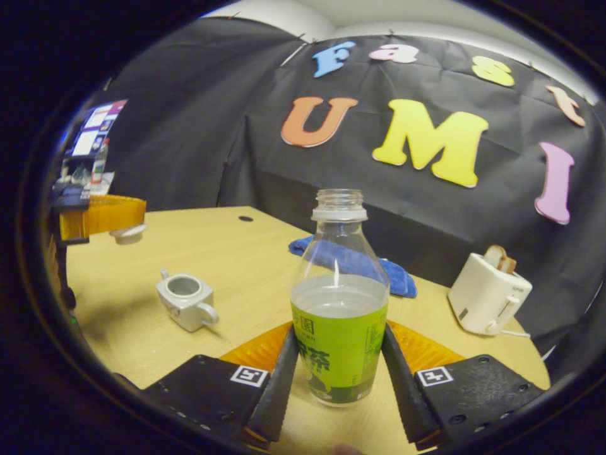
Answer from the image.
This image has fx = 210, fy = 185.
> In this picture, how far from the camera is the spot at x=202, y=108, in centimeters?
75.5
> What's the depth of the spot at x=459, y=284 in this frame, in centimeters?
39.6
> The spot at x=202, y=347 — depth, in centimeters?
19.0
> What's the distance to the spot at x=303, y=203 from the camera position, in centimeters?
78.5
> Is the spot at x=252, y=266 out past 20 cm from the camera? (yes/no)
Yes.
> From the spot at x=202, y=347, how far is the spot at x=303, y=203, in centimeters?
67.0
